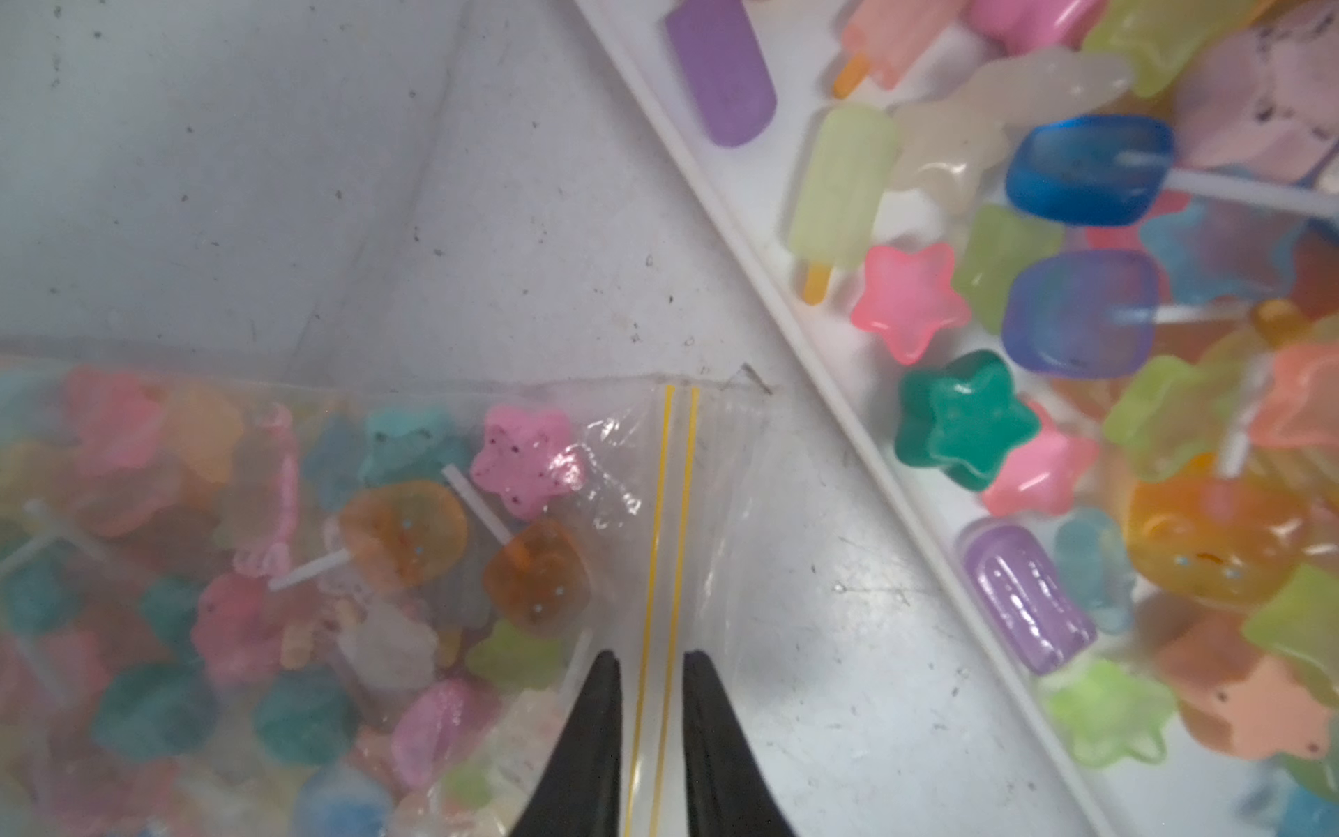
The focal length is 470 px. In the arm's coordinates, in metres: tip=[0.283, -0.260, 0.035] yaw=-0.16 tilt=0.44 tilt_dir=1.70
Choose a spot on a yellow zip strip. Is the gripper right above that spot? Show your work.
Yellow zip strip: at (657, 518)
Where the gripper would land: (670, 637)
Gap right in the image ~ -0.002 m
Gap up in the image ~ 0.027 m
Image right, in the arm's axes = (cos(yaw), sin(yaw)) = (cos(-0.16), sin(-0.16)) = (0.987, -0.159)
Image up, in the arm's axes = (-sin(yaw), cos(yaw)) = (0.159, 0.987)
Move = gap right * image right + gap up * image up = -0.002 * (0.987, -0.159) + 0.027 * (0.159, 0.987) = (0.002, 0.027) m
Goal = tip + move = (0.283, -0.260) + (0.002, 0.027) = (0.285, -0.233) m
Distance to move = sqrt(0.002**2 + 0.027**2) = 0.027 m
Lined up (within 0.02 m)? 0.027 >= 0.02, so no
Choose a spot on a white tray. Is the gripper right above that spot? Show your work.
White tray: at (1178, 797)
Where the gripper would land: (670, 637)
Gap right in the image ~ 0.107 m
Gap up in the image ~ -0.025 m
Image right, in the arm's axes = (cos(yaw), sin(yaw)) = (cos(-0.16), sin(-0.16)) = (0.987, -0.159)
Image up, in the arm's axes = (-sin(yaw), cos(yaw)) = (0.159, 0.987)
Move = gap right * image right + gap up * image up = 0.107 * (0.987, -0.159) + (-0.025) * (0.159, 0.987) = (0.102, -0.042) m
Goal = tip + move = (0.283, -0.260) + (0.102, -0.042) = (0.385, -0.302) m
Distance to move = sqrt(0.102**2 + (-0.042)**2) = 0.110 m
Lined up (within 0.02 m)? 0.110 >= 0.02, so no
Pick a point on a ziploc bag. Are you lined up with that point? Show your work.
Ziploc bag: at (286, 649)
Where the gripper would land: (670, 637)
Gap right in the image ~ -0.083 m
Gap up in the image ~ 0.001 m
Image right, in the arm's axes = (cos(yaw), sin(yaw)) = (cos(-0.16), sin(-0.16)) = (0.987, -0.159)
Image up, in the arm's axes = (-sin(yaw), cos(yaw)) = (0.159, 0.987)
Move = gap right * image right + gap up * image up = -0.083 * (0.987, -0.159) + 0.001 * (0.159, 0.987) = (-0.082, 0.014) m
Goal = tip + move = (0.283, -0.260) + (-0.082, 0.014) = (0.201, -0.246) m
Distance to move = sqrt((-0.082)**2 + 0.014**2) = 0.083 m
Lined up (within 0.02 m)? 0.083 >= 0.02, so no
